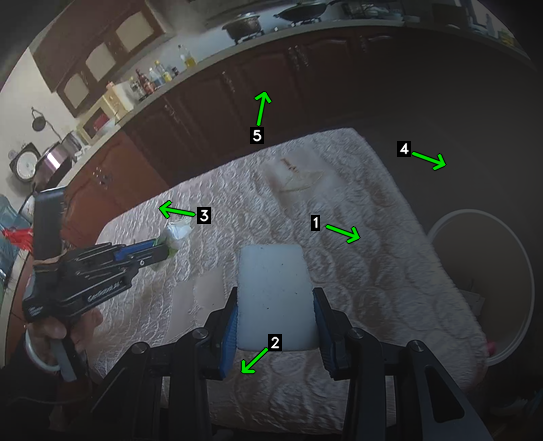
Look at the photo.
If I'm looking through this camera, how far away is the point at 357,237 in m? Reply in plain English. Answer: 0.219 meters or so.
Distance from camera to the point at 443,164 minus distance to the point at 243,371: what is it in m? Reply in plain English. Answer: That's about 0.688 meters.
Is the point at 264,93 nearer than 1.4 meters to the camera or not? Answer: Yes.
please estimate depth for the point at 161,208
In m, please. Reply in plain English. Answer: Maybe 0.439 meters.
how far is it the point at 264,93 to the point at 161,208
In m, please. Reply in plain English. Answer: Somewhere around 1.007 meters.
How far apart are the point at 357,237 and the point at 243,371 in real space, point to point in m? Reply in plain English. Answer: That's roughly 0.177 meters.
